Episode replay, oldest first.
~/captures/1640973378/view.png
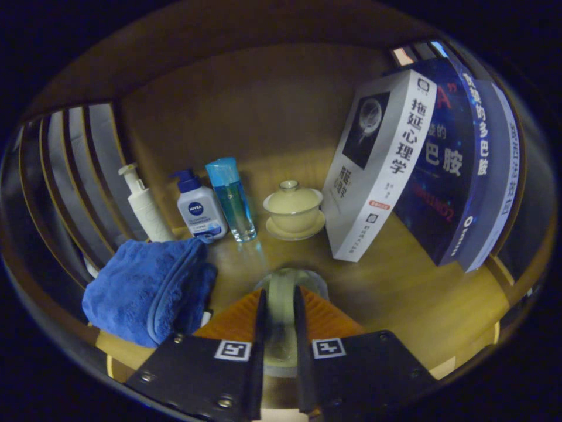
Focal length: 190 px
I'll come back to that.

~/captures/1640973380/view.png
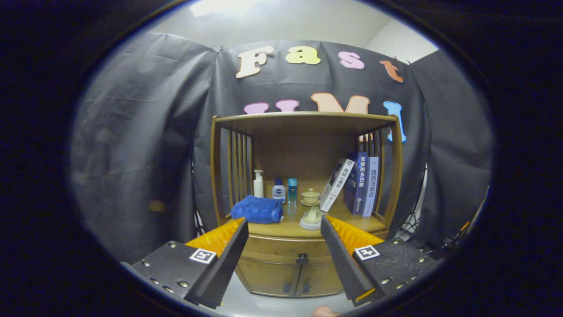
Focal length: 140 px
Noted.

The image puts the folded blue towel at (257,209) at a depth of 0.446 m.
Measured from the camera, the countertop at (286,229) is 0.405 m away.
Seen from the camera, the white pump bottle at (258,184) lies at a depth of 0.636 m.
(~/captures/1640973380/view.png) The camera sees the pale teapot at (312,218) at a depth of 0.406 m.
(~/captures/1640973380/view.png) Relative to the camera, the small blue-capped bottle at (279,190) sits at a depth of 0.639 m.
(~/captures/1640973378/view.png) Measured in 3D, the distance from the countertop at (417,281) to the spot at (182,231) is 0.394 m.
